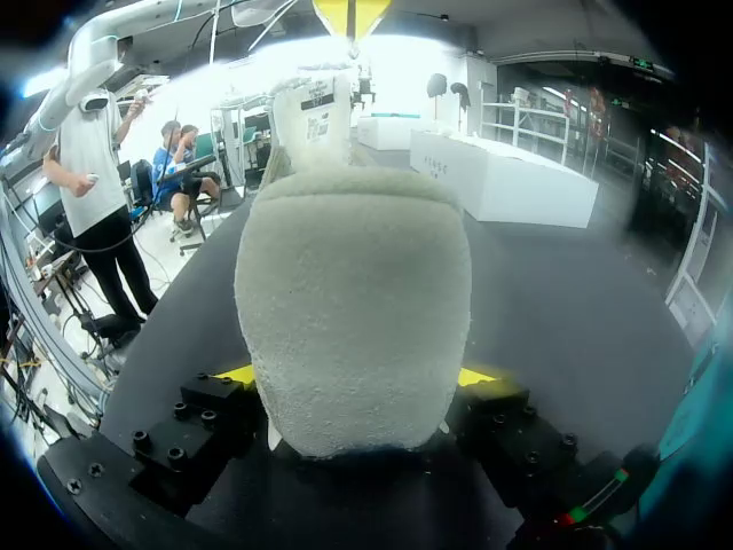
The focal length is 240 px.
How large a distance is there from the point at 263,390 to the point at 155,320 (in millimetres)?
198

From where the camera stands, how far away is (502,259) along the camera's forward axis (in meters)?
0.229

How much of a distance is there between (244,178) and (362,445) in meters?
2.279

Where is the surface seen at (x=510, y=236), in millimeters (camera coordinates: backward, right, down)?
(-272, 200, -53)

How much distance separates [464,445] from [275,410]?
0.067 m

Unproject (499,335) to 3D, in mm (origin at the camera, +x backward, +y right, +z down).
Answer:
(-151, 103, 43)

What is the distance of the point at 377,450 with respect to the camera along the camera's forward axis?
0.214ft

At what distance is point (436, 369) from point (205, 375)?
80mm

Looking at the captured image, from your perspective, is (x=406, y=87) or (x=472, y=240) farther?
(x=406, y=87)

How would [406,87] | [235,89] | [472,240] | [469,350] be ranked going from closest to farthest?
[469,350]
[472,240]
[235,89]
[406,87]

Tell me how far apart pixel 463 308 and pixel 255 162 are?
13.938 feet

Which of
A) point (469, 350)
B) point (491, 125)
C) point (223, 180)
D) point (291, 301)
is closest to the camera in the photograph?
point (291, 301)

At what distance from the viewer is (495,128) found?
3.501 m

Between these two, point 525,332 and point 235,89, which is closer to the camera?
point 525,332

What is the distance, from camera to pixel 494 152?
0.247 metres

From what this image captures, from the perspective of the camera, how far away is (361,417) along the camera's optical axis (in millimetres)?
60

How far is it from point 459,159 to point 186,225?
275.9 centimetres

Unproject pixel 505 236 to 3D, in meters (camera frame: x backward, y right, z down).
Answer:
(-0.272, 0.192, -0.052)

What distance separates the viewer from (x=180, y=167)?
1389 millimetres

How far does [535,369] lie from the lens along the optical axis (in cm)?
12.4

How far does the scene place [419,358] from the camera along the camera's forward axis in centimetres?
5.8

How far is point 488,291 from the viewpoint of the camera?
0.623ft

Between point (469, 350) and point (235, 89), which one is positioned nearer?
point (469, 350)
